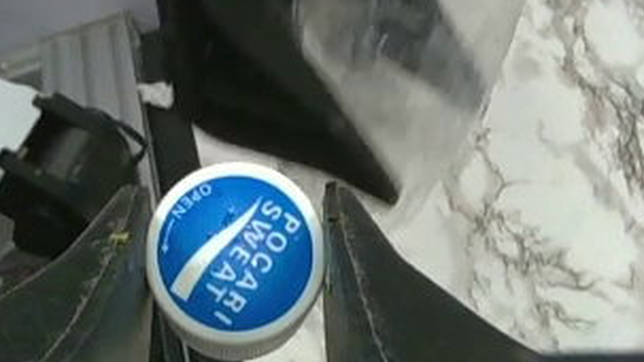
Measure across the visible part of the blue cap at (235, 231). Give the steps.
Actual size ≈ 3.0 cm
Edges: (235, 162), (235, 360)
Size in the image = 360 − 162 = 198 px
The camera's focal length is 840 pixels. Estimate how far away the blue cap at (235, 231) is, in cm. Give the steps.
Depth = focal length × actual size ÷ size in the image = 840 × 3.0 ÷ 198 = 12.7 cm
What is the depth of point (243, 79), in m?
0.287
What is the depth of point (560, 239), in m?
0.555
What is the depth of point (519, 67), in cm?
66.8
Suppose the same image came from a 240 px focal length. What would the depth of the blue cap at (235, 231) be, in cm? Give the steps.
Depth = focal length × actual size ÷ size in the image = 240 × 3.0 ÷ 198 = 3.6 cm
